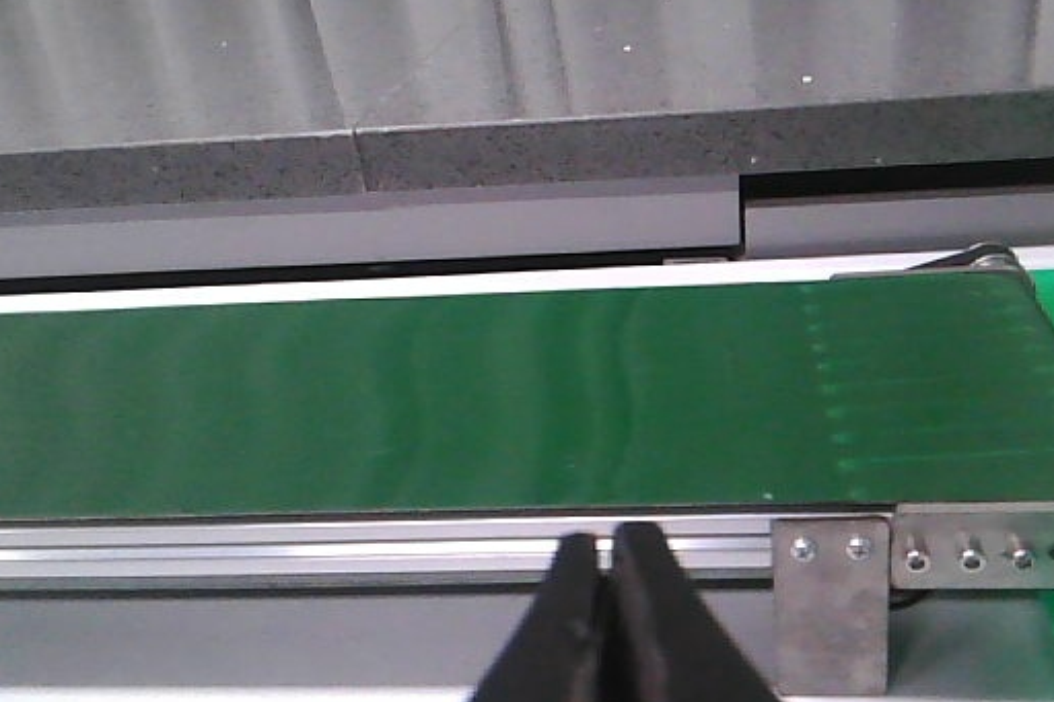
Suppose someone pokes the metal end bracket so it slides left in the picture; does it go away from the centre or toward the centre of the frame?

toward the centre

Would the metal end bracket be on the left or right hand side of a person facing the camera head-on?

left

